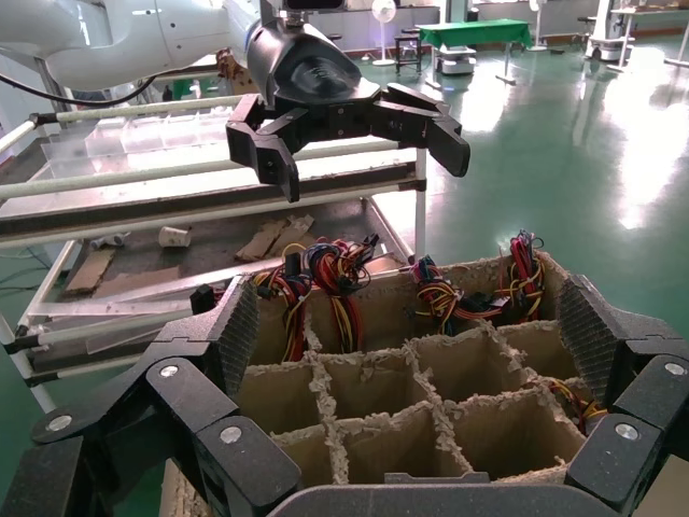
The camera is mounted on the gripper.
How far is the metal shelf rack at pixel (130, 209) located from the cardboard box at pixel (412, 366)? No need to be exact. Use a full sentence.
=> From the metal shelf rack at pixel (130, 209) to the cardboard box at pixel (412, 366) it is 85 cm.
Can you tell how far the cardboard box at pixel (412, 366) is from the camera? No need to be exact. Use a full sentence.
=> The camera's distance to the cardboard box at pixel (412, 366) comes out to 43 cm.
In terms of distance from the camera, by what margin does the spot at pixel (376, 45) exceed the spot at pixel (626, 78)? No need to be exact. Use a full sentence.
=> Along the viewing axis, the spot at pixel (376, 45) lies beyond the spot at pixel (626, 78) by 132 cm.
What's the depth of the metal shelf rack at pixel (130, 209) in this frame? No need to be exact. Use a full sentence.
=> The metal shelf rack at pixel (130, 209) has a depth from the camera of 106 cm.
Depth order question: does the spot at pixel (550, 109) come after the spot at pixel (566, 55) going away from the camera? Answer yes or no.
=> No.
